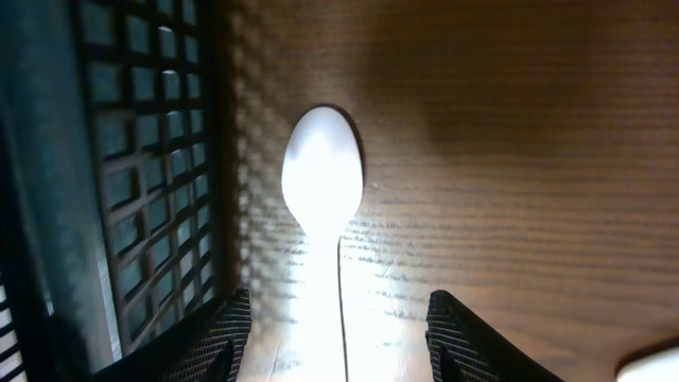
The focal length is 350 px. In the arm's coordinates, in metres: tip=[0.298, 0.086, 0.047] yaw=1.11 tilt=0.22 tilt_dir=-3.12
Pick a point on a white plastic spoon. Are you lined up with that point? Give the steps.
White plastic spoon: at (324, 180)
Going straight down, the gripper lands at: (350, 235)
Error right in the picture ≈ -0.012 m
Error up in the picture ≈ 0.026 m
Picture right, in the arm's axes = (cos(yaw), sin(yaw)) = (cos(1.11), sin(1.11)) = (0.445, 0.896)
Picture up, in the arm's axes = (-sin(yaw), cos(yaw)) = (-0.896, 0.445)
Move = error right × picture right + error up × picture up = -0.012 × (0.445, 0.896) + 0.026 × (-0.896, 0.445) = (-0.029, 0.001) m
Target = tip + move = (0.298, 0.086) + (-0.029, 0.001) = (0.269, 0.087) m
Distance to move = √((-0.029)² + 0.001²) = 0.029 m
Lined up (within 0.02 m)? 0.029 ≥ 0.02, so no
